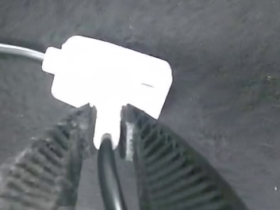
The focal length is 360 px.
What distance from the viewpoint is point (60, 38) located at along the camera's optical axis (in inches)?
6.31

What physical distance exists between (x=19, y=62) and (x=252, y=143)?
0.12 meters

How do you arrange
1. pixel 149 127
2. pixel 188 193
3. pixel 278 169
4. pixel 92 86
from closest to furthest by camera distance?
pixel 188 193 → pixel 149 127 → pixel 92 86 → pixel 278 169

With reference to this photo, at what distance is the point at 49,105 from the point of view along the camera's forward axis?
0.17m

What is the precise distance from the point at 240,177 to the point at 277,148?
24 millimetres

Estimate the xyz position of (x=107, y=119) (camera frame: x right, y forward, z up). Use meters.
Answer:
(-0.013, 0.139, -0.005)

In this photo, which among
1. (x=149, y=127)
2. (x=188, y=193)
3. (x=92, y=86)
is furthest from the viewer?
(x=92, y=86)

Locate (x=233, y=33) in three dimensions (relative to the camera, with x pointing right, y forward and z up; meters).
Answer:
(0.042, 0.159, 0.032)

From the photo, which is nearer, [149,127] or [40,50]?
[149,127]

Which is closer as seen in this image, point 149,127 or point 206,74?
point 149,127

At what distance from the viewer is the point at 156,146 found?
0.11 m

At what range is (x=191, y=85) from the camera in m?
0.17

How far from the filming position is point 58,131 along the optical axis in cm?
11.6

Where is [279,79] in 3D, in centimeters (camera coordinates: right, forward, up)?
(6.4, 16.8, 1.2)

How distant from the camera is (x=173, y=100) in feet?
0.57

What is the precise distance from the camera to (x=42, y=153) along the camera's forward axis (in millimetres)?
104

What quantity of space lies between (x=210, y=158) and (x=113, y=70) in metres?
0.07

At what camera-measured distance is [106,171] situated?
11.9cm

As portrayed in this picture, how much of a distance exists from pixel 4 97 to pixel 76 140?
0.253ft

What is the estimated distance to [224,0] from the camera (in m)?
0.15

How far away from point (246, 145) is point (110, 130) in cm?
8.0

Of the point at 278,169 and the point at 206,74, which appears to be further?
the point at 278,169

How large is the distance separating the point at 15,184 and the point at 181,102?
98 mm
